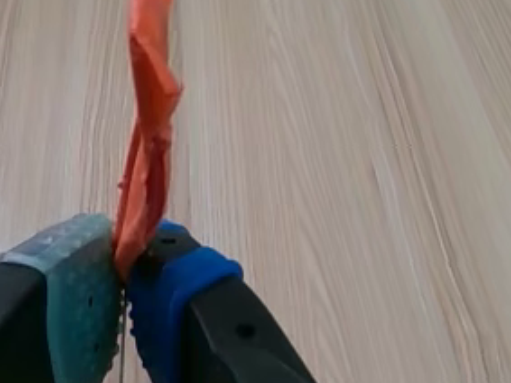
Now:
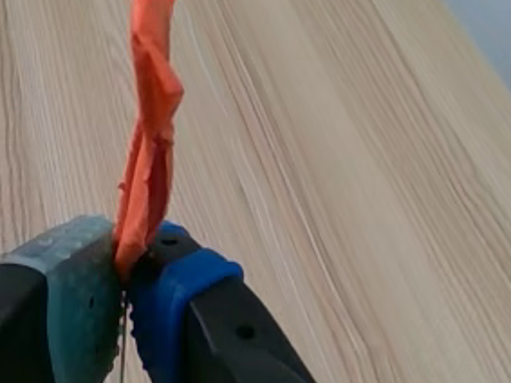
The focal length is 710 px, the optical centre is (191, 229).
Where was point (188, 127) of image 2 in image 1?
[332, 114]
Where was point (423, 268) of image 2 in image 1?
out of view
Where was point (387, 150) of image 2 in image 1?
out of view
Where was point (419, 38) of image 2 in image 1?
out of view
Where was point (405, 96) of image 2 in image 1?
out of view
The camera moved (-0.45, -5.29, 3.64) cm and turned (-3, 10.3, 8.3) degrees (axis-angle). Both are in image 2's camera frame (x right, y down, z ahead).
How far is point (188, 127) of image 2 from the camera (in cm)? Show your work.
In image 1: (332, 114)
Lens distortion: small
Corrected for the turn = (332, 114) rotated by (3, -10.3, -8.3) degrees = (183, 68)
Shift in y = 68 - 127 = -59 px
Pixels from centre = 68 - 229 = -161 px
Depth = (focal length * move down - pixels from centre * move ahead) / shift = (710 * (-5.29) - (-161) * 3.64) / (-59) = (-3755.9 - (-586.04)) / (-59) = -3169.86 / (-59) = 53.7 cm
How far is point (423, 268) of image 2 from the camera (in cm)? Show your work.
In image 1: out of view, so can't triangulate
Estimated depth ~ 48.0 cm
